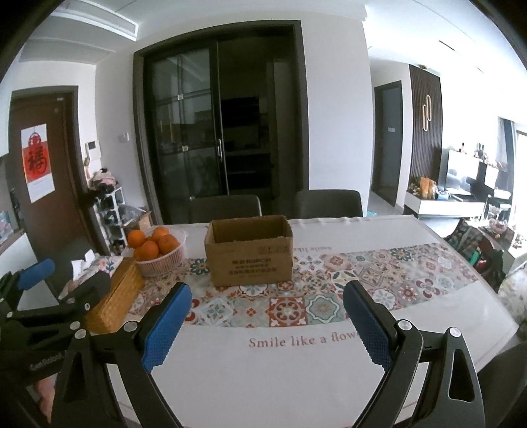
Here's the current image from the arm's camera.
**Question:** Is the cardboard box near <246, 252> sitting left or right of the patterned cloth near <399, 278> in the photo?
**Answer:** Left

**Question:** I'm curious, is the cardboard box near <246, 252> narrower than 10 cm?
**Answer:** No

